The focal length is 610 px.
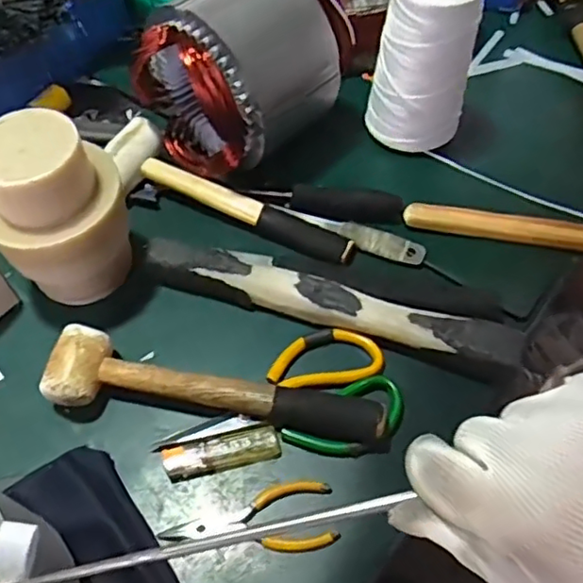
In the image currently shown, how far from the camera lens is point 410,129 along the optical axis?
595 millimetres

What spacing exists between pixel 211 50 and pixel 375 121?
197 millimetres

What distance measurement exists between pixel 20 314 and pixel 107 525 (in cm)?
22.0

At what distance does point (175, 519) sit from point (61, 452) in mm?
106

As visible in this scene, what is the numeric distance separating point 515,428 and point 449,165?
1.383ft

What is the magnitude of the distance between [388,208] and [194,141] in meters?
0.20

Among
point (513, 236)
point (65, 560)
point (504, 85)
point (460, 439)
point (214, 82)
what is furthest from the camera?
point (504, 85)

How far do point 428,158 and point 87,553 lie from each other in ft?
1.55

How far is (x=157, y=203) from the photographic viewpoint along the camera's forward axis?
59.3 cm

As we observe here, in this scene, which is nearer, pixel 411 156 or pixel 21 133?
pixel 21 133

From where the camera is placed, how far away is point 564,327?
47.43 inches

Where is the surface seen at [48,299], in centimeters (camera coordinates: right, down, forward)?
(-21.8, 0.7, 53.3)

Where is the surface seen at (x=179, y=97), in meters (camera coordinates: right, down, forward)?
(-0.109, -0.188, 0.588)

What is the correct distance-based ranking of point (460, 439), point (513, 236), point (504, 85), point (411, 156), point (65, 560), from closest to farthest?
point (460, 439), point (65, 560), point (513, 236), point (411, 156), point (504, 85)

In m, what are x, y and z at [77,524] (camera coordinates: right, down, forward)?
(-0.146, 0.159, 0.404)

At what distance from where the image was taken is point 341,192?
0.56m

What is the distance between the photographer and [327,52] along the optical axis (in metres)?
0.55

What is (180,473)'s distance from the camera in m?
0.44

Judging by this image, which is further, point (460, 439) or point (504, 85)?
point (504, 85)

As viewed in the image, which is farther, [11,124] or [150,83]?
[150,83]

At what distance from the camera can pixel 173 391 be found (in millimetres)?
455

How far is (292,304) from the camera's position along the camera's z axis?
503mm

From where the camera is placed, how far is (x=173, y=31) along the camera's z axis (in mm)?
513
